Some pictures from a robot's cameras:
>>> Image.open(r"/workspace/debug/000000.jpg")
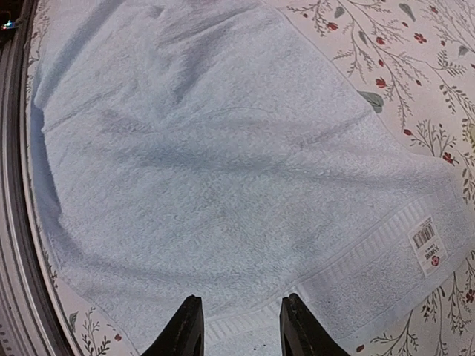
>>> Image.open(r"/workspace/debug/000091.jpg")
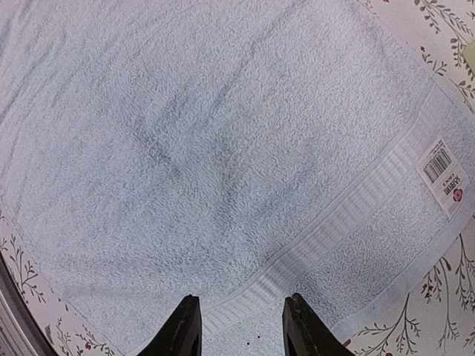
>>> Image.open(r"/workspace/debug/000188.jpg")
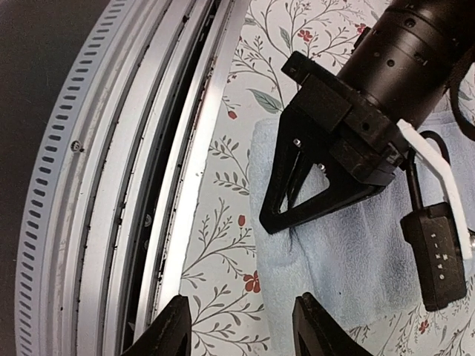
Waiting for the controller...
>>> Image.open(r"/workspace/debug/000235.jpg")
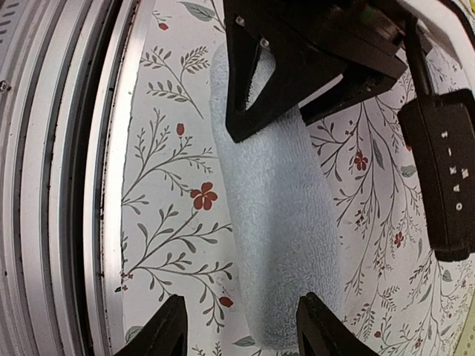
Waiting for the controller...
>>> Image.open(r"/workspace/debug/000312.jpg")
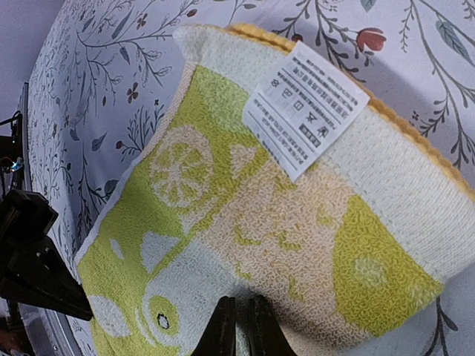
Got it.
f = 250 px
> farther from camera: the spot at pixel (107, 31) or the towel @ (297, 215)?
The spot at pixel (107, 31).
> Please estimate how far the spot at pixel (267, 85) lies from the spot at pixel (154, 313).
It's about 12.3 cm.
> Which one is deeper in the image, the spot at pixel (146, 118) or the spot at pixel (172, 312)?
The spot at pixel (146, 118) is farther.
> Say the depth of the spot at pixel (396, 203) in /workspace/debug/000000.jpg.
Depth: 18.0 cm.
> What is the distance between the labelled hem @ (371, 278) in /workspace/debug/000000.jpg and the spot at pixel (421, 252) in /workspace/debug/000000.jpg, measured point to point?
About 5.2 cm apart.
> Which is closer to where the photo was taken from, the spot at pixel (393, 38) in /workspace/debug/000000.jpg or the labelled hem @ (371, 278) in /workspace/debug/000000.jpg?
That would be the labelled hem @ (371, 278) in /workspace/debug/000000.jpg.
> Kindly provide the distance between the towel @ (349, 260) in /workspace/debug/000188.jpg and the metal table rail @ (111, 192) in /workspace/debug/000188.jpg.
About 20.1 cm, straight-line.
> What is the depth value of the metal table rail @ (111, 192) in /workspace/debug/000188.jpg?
Roughly 19.5 cm.
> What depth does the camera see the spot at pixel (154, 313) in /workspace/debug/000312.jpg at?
About 11.6 cm from the camera.
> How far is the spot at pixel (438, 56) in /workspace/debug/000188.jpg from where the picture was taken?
Maybe 8.8 cm.
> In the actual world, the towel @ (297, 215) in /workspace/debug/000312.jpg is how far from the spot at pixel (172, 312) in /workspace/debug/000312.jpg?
Roughly 7.9 cm in a straight line.
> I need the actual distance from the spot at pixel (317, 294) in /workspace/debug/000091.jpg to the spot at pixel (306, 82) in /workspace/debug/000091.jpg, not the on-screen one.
Around 13.1 cm, point to point.
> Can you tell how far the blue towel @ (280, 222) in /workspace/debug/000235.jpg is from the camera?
11.7 cm.
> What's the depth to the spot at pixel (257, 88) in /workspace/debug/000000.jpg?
21.0 cm from the camera.
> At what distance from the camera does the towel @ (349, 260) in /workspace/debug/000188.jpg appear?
17.8 cm or so.
